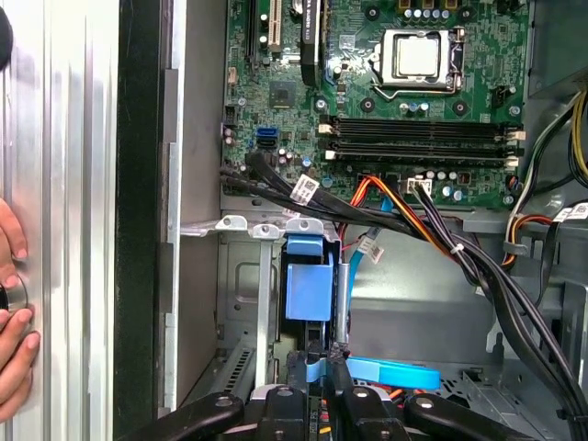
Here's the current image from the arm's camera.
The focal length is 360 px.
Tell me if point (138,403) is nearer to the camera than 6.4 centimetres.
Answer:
Nope.
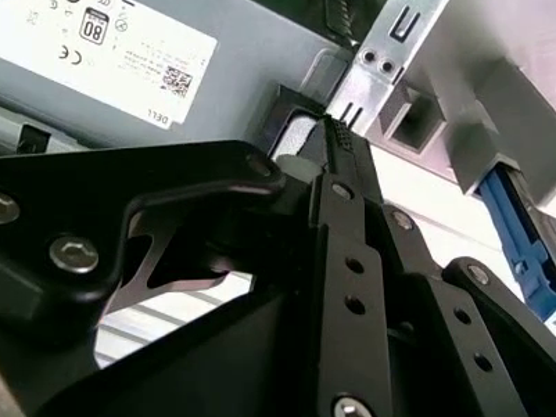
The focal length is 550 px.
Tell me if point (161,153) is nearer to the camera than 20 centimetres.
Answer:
Yep.
